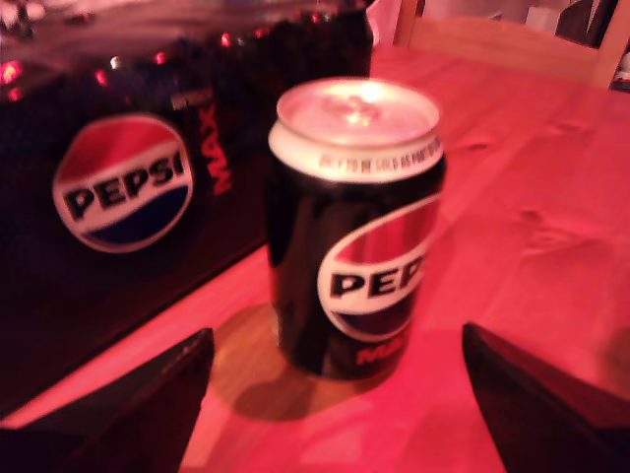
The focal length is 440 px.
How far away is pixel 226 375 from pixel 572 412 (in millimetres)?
150

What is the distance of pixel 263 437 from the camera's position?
178mm

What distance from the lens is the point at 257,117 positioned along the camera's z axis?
0.757 feet

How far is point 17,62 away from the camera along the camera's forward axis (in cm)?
15.9

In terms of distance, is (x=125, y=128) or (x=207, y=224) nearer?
(x=125, y=128)

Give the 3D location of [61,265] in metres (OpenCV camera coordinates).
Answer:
(-0.101, 0.009, 0.173)

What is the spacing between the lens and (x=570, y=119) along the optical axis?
44.9cm

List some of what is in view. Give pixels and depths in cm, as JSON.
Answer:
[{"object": "pack", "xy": [128, 187], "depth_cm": 18.6}]

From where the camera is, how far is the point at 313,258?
0.150 m

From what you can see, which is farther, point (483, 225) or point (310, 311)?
point (483, 225)

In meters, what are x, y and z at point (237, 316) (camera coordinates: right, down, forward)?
(-0.043, 0.038, 0.228)

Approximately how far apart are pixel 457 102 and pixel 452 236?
24.6 cm

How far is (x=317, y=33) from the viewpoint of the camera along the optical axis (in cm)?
25.1

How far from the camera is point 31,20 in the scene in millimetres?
229

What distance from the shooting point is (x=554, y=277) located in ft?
0.848

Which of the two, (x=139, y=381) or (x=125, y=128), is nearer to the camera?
(x=139, y=381)

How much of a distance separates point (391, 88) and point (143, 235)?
122 mm

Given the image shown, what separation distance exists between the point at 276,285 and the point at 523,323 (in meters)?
0.135
